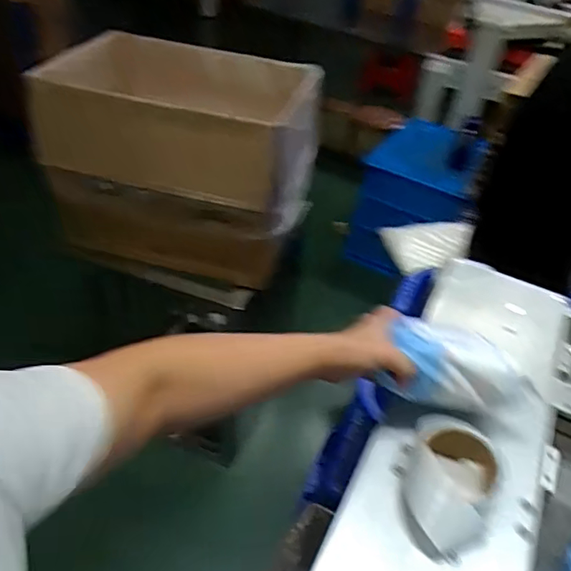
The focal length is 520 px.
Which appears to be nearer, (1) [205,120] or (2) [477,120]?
(1) [205,120]

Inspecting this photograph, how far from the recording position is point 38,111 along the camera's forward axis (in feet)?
3.223

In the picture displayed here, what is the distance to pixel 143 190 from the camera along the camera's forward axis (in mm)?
1028

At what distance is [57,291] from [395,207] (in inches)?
53.62

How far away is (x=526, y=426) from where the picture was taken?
0.592 metres

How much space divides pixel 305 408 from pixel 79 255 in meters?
0.834

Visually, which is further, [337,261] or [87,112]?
[337,261]

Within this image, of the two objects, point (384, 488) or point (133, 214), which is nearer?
point (384, 488)

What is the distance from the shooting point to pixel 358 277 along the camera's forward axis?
7.226 feet

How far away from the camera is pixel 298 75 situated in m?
1.156

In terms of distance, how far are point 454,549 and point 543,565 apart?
0.456 ft

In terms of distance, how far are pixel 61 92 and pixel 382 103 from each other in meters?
2.042

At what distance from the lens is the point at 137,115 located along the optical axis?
927mm

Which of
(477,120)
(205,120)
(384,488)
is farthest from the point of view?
(477,120)

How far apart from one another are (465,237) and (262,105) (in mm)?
733

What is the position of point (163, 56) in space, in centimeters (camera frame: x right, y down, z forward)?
(-28.1, -52.7, 120.8)

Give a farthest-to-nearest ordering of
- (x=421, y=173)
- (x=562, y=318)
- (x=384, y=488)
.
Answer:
(x=421, y=173) > (x=562, y=318) > (x=384, y=488)

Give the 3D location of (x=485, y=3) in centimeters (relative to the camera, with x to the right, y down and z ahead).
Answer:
(83.8, -118.2, 220.3)

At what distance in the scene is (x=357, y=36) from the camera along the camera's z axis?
2606mm

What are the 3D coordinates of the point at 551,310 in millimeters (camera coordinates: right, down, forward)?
(394, 37, 779)

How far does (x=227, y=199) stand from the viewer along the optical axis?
101.4cm

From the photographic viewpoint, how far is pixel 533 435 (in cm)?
59.3

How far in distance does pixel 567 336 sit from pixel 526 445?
0.248 meters
